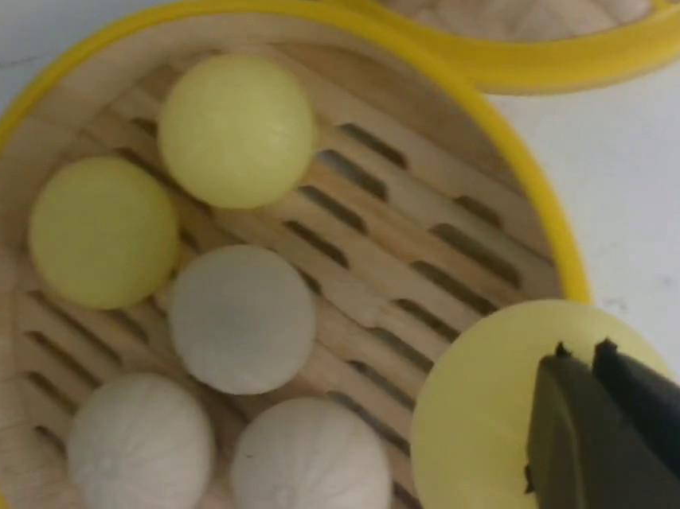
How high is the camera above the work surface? It's 28.4 cm up.
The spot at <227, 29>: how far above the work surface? Its height is 4.7 cm.
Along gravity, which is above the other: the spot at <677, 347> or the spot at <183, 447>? The spot at <183, 447> is higher.
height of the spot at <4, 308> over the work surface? It's 3.7 cm up.
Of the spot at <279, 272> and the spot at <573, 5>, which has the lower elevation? The spot at <573, 5> is lower.
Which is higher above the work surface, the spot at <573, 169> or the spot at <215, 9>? The spot at <215, 9> is higher.
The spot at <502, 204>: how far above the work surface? Its height is 3.1 cm.
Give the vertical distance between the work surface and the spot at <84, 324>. Its height is 3.0 cm.
